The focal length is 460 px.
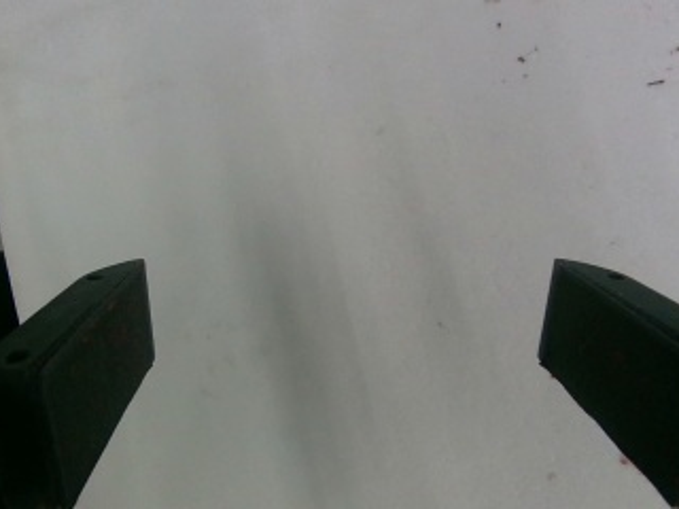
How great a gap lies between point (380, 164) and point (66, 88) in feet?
0.374

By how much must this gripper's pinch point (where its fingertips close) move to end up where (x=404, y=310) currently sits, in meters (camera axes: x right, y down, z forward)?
(0.021, 0.012, 0.040)

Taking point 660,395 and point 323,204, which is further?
point 323,204

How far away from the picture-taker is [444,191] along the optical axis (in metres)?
0.153

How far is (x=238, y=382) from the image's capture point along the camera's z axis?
15.3 centimetres

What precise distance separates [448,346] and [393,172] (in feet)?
0.194

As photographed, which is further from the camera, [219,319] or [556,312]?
[219,319]

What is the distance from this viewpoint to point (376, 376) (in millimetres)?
152

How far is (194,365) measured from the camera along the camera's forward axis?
0.503ft

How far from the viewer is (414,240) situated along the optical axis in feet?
0.501

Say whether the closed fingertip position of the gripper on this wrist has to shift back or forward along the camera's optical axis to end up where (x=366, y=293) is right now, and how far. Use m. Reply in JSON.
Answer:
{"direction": "forward", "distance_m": 0.040}

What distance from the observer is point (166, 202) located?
0.154 metres

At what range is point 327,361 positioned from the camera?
0.153 m

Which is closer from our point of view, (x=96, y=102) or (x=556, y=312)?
(x=556, y=312)

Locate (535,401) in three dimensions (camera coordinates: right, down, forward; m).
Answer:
(0.062, 0.047, 0.151)

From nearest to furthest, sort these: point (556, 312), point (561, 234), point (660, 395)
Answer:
point (660, 395) → point (556, 312) → point (561, 234)

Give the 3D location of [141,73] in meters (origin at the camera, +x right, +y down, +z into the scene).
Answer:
(-0.069, -0.063, 0.155)

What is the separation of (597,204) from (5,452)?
0.162 m

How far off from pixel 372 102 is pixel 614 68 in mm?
77

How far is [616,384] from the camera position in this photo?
0.260 ft

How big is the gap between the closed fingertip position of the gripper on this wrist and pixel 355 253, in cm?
4.1

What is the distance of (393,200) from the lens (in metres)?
0.153

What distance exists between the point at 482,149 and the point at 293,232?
0.219ft

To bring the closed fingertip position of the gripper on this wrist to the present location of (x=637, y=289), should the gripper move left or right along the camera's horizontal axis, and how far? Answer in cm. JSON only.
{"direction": "right", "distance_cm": 5.1}

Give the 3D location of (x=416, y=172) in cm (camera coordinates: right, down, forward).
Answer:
(2.5, -2.7, 15.3)

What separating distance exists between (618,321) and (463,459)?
0.300ft

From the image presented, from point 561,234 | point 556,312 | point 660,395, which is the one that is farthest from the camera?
point 561,234
